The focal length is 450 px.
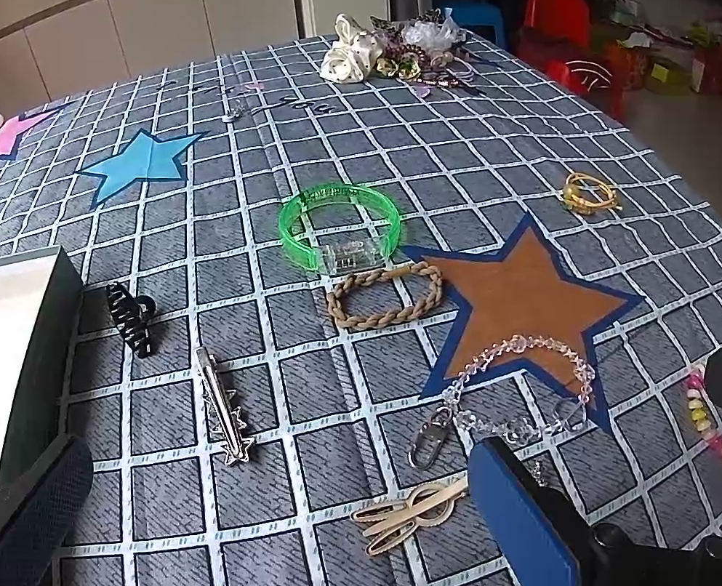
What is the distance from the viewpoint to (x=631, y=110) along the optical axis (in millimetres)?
1764

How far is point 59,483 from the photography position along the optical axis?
0.071 metres

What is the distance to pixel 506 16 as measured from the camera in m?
1.477

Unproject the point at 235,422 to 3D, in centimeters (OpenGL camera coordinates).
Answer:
(-5.6, -6.0, -19.3)

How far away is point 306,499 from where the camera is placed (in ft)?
0.569

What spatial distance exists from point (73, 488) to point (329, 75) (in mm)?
485

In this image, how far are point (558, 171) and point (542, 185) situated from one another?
0.103 ft

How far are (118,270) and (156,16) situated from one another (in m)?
1.279

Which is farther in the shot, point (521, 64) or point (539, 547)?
point (521, 64)

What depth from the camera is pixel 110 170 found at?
1.173 feet

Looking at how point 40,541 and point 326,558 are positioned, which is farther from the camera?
point 326,558

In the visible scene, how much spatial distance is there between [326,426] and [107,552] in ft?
0.381

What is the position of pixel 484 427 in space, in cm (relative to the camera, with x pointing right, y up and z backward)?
(6.0, -6.2, -19.9)

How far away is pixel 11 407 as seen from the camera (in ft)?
0.504

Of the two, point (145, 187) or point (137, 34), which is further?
point (137, 34)

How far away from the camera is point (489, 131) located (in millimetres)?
393

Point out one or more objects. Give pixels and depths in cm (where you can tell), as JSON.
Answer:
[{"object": "green bangle", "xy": [339, 227]}, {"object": "beige clip", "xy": [411, 514], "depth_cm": 16.9}, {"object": "gold bracelet", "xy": [591, 194]}, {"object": "braided bracelet", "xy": [382, 295]}, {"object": "clear bead chain", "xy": [519, 387]}, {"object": "silver spiked hair clip", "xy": [225, 409], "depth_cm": 19.4}]

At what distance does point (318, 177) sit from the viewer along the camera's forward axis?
1.091 ft
